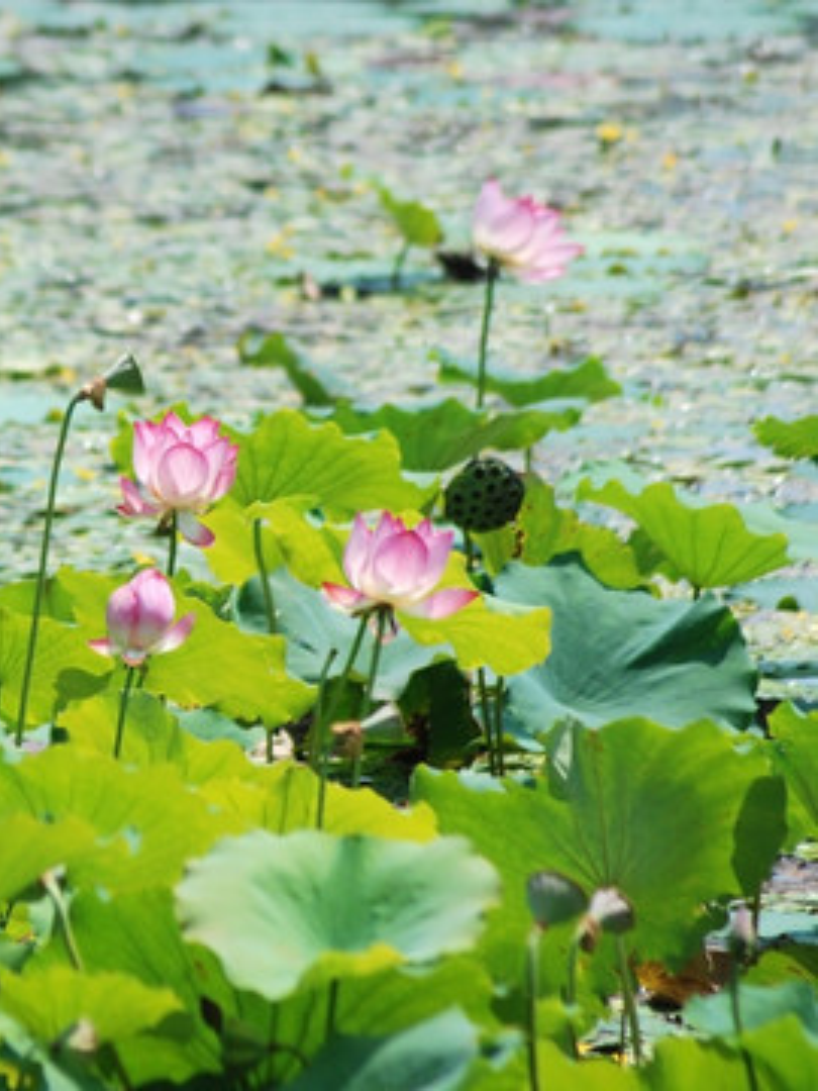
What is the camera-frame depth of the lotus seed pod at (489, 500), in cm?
1122.1
